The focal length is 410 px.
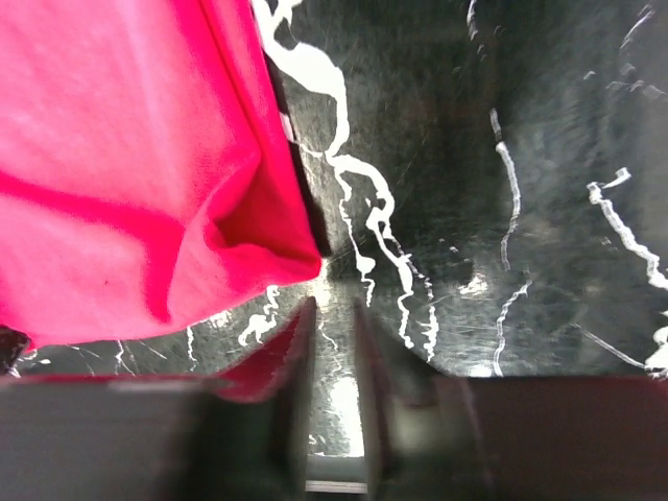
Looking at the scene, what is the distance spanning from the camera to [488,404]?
40 mm

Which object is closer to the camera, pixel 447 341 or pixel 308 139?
pixel 308 139

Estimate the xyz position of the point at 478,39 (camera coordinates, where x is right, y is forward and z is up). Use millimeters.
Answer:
(41, 119, 63)

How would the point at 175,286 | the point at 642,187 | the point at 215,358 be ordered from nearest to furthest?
1. the point at 642,187
2. the point at 175,286
3. the point at 215,358

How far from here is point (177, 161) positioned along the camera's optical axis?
0.137 meters

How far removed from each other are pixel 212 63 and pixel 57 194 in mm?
78

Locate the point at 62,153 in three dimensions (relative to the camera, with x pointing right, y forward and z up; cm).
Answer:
(-9.9, 14.5, 3.6)

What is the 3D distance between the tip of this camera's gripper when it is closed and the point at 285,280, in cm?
2.0

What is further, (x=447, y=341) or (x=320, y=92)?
(x=447, y=341)

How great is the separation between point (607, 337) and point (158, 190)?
16.9 centimetres

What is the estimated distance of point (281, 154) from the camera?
5.54 inches

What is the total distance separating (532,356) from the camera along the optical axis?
0.156 m

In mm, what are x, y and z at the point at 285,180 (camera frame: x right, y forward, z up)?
(-18, 143, 26)

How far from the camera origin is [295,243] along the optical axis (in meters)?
0.149

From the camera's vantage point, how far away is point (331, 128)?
0.138 meters

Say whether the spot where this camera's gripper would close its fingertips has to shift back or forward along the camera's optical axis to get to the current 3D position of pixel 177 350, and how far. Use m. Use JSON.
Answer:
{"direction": "forward", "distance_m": 0.047}

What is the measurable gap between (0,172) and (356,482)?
0.682ft

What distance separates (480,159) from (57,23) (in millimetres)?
143

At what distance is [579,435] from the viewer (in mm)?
31

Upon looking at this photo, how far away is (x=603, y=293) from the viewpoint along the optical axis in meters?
0.141

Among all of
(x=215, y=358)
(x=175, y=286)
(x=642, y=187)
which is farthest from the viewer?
(x=215, y=358)

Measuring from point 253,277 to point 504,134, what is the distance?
0.096m

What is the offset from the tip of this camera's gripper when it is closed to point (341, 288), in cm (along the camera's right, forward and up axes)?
(0.3, 1.3, 0.6)

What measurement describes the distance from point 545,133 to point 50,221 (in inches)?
6.92

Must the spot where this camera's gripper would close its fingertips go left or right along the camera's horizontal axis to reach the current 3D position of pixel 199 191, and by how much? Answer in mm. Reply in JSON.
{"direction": "left", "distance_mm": 47}

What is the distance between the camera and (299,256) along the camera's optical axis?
15.0cm
